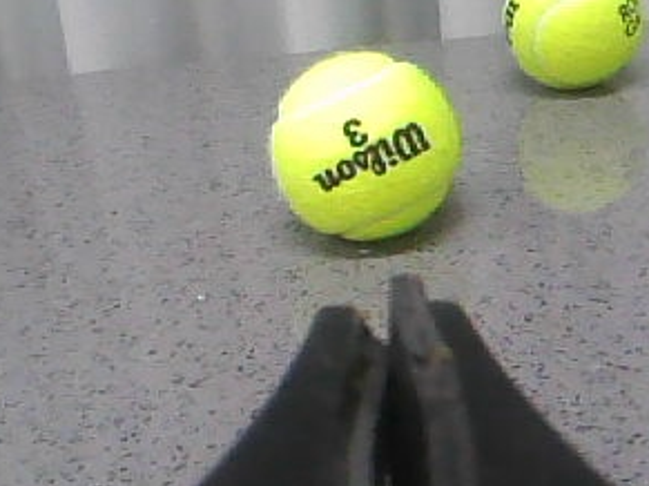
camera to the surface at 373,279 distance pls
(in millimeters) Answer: 373
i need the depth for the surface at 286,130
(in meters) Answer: 0.380
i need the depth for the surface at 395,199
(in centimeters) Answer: 37.3
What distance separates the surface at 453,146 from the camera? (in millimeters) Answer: 383
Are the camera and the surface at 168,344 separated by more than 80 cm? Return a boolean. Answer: False
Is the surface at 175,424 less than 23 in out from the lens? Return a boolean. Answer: True
